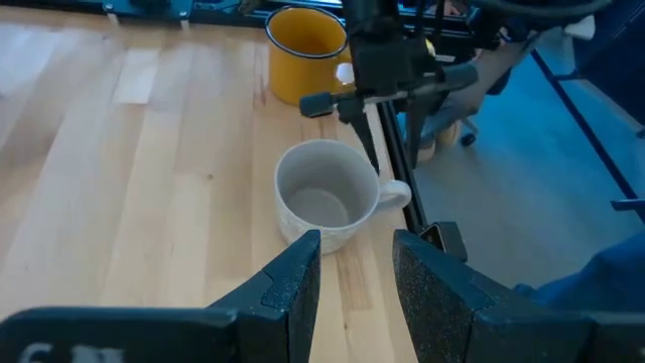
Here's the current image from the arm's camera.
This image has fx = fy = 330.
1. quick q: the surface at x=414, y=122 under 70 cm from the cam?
Yes.
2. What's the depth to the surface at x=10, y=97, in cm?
It's 41.7 cm away.
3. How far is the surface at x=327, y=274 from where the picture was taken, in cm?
Roughly 36.5 cm.
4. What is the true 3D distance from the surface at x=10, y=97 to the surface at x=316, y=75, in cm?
They're about 39.7 cm apart.
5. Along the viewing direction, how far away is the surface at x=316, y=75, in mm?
Estimated at 444 mm.
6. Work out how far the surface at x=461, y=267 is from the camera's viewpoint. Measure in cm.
I'd say 7.6 cm.
